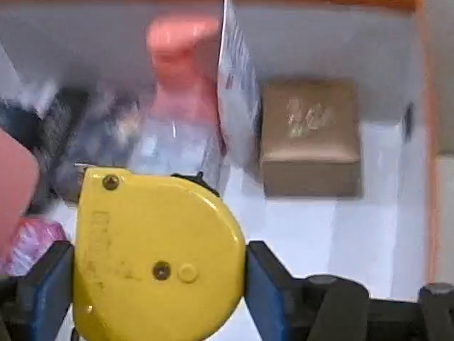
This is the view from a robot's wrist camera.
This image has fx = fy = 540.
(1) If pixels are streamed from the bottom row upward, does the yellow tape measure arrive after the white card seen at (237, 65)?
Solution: no
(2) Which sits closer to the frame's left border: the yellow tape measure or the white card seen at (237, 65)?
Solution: the yellow tape measure
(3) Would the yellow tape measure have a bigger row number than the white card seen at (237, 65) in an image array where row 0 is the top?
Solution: yes
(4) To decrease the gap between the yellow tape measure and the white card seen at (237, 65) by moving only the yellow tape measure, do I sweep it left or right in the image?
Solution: right
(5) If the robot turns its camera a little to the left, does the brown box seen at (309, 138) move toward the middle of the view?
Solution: no
